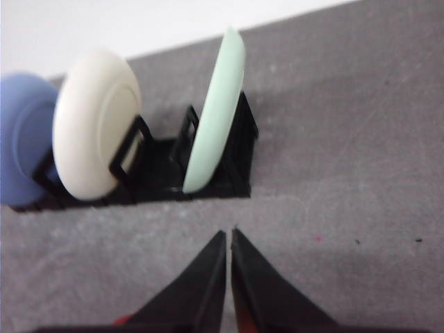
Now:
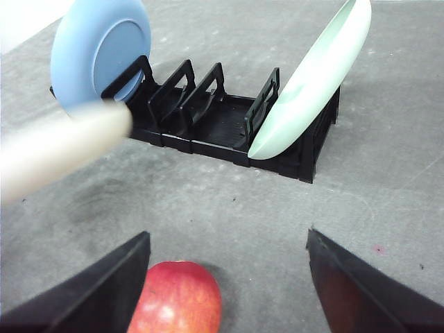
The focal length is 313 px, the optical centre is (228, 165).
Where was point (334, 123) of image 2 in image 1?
[256, 138]
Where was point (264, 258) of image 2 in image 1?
hidden
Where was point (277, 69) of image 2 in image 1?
[190, 106]
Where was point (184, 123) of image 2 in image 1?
[118, 178]
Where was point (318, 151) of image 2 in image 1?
[247, 167]
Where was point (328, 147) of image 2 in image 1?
[256, 161]
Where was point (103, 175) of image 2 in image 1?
[53, 252]
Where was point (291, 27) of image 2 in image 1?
[202, 65]
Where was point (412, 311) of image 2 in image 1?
on the gripper
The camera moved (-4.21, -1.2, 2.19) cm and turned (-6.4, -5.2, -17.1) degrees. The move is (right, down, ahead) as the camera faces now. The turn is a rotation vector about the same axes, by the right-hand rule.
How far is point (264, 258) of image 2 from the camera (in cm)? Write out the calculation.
Same point in image 1: hidden, so can't triangulate
Depth ≈ 31.6 cm
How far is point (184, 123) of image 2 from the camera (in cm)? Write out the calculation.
Same point in image 1: (118, 178)
Lens distortion: small
With the camera's turn undone = (118, 178) rotated by (6.4, 5.2, 17.1) degrees = (154, 115)
Parallax in x = 154 - 184 = -30 px
Pixels from centre = 154 - 228 = -74 px
Depth = (focal length * move right - pixels from centre * move ahead) / parallax = (313 * (-4.21) - (-74) * 2.19) / (-30) = (-1317.73 - (-162.06)) / (-30) = -1155.67 / (-30) = 38.5 cm
